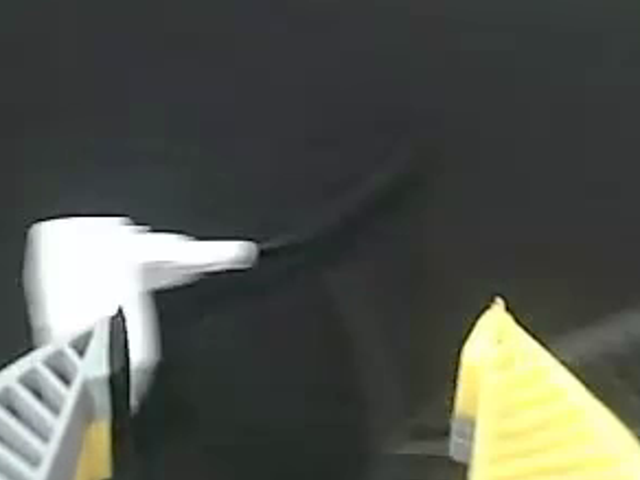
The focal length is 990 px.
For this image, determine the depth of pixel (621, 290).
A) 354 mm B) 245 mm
A) 354 mm

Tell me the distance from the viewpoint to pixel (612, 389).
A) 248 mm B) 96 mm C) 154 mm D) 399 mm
C) 154 mm

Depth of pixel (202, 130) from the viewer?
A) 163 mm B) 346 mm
B) 346 mm

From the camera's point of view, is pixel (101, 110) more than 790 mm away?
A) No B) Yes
A) No

